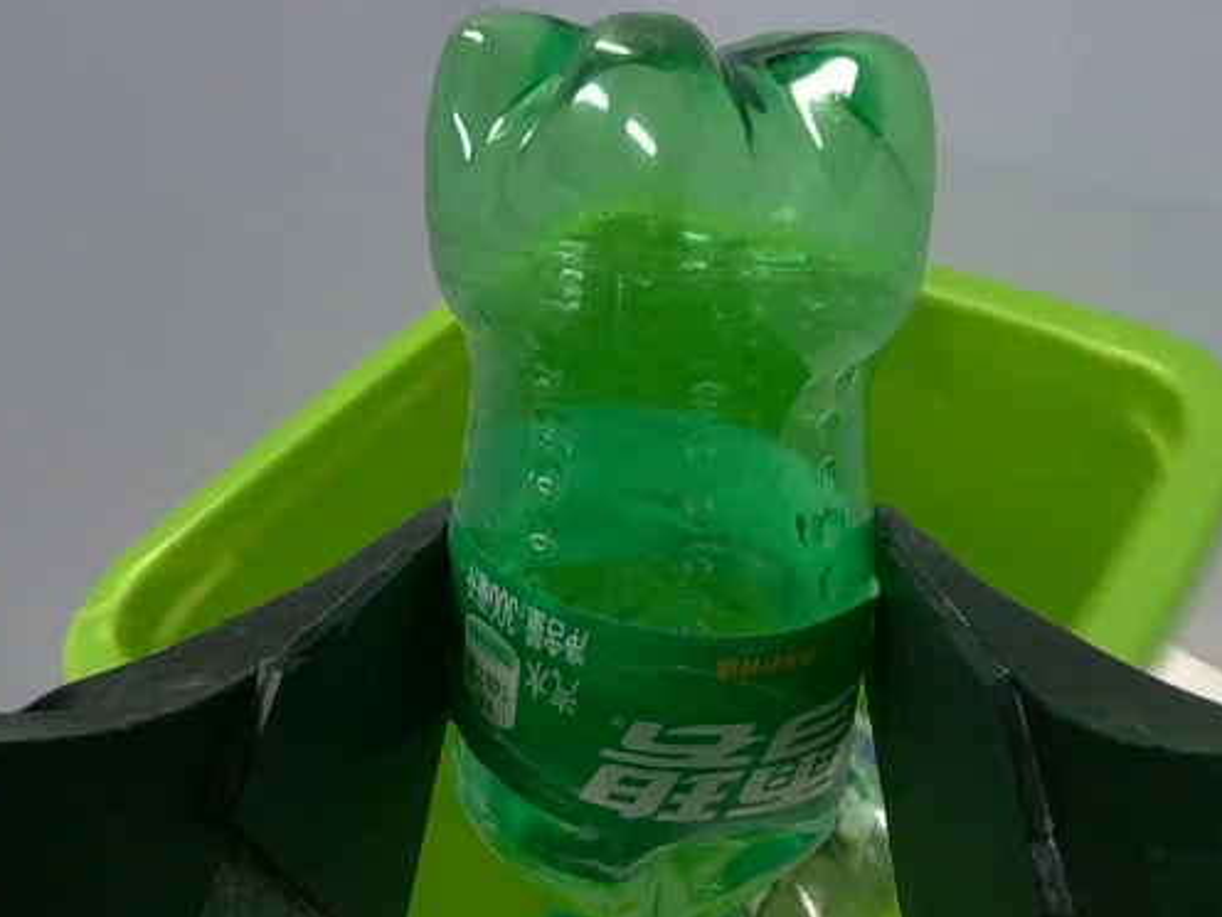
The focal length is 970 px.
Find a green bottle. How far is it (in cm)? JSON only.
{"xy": [681, 225], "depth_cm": 10.3}
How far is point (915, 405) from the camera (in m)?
0.388
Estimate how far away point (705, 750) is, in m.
0.109
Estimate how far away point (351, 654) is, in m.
0.099
